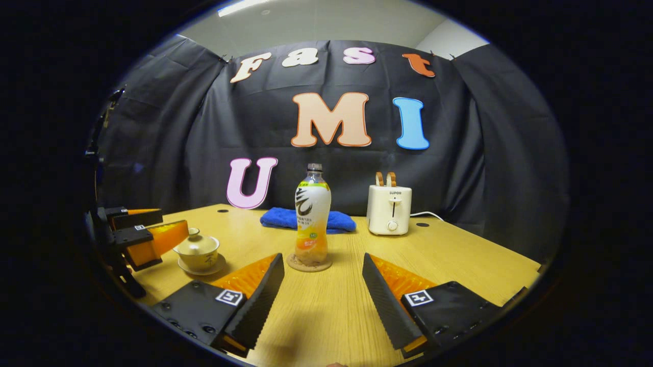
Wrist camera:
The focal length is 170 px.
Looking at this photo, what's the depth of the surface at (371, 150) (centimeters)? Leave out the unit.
73.3
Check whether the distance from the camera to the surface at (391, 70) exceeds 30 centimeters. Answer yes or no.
Yes.
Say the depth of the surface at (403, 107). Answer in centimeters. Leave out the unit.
68.0
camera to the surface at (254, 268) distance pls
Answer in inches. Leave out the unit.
4.3
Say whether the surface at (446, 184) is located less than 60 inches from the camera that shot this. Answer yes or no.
Yes.
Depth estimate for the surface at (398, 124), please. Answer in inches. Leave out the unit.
27.6
